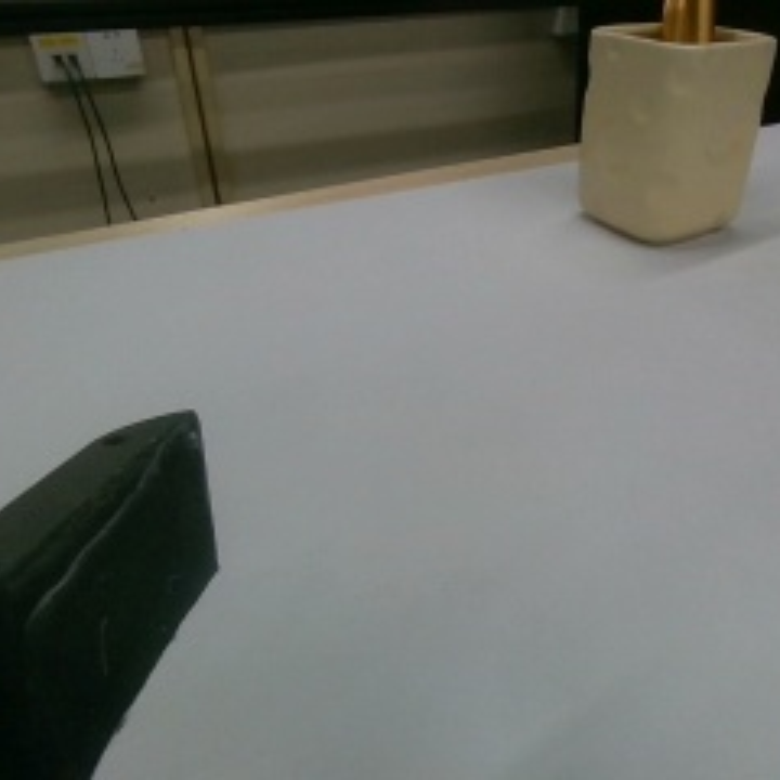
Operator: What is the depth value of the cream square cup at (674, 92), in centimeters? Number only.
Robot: 36.3
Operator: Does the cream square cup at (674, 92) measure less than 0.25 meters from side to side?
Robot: yes
